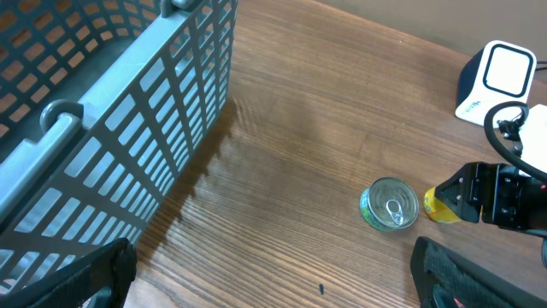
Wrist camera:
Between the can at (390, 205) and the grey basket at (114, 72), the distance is 367 millimetres.
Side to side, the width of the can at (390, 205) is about 75 millimetres.
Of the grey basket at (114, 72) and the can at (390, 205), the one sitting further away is the can.
